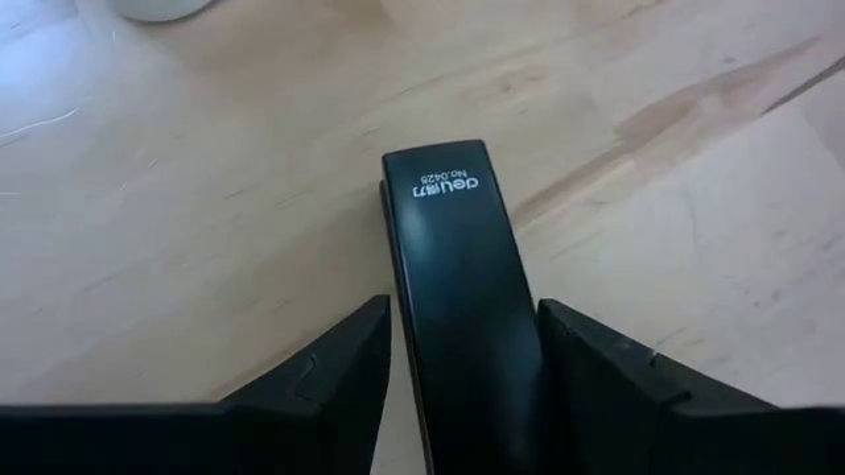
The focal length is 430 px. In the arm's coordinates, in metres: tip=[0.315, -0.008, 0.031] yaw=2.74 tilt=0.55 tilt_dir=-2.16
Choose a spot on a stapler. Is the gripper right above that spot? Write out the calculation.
Stapler: pixel (454, 264)
Where the gripper would land: (465, 316)
Error right in the picture: about -0.004 m
Error up in the picture: about 0.012 m
Picture right, in the arm's axes = (cos(yaw), sin(yaw)) = (cos(2.74), sin(2.74)) = (-0.920, 0.391)
Picture up, in the arm's axes = (-sin(yaw), cos(yaw)) = (-0.391, -0.920)
Move = error right * picture right + error up * picture up = -0.004 * (-0.920, 0.391) + 0.012 * (-0.391, -0.920) = (-0.001, -0.013) m
New position = tip + move = (0.315, -0.008) + (-0.001, -0.013) = (0.314, -0.021) m
Distance to move = sqrt((-0.001)^2 + (-0.013)^2) = 0.013 m
Lined up (within 0.02 m)? 0.013 < 0.02, so yes
